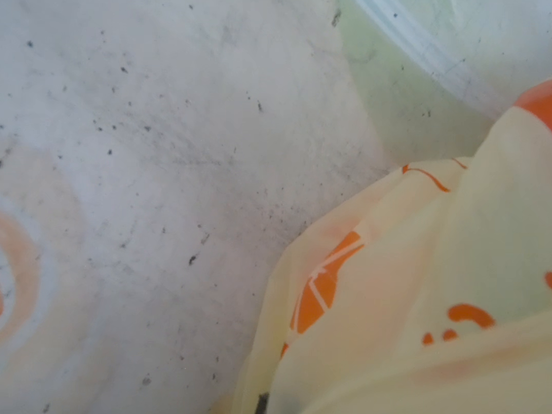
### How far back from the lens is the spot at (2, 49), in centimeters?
9.5 centimeters

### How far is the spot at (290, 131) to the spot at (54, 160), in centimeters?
7.6 centimeters

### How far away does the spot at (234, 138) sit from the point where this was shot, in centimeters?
12.1 centimeters

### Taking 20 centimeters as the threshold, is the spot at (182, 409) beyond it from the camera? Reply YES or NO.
NO

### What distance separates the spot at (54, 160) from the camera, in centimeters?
9.8 centimeters

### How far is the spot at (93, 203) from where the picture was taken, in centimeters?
10.1 centimeters

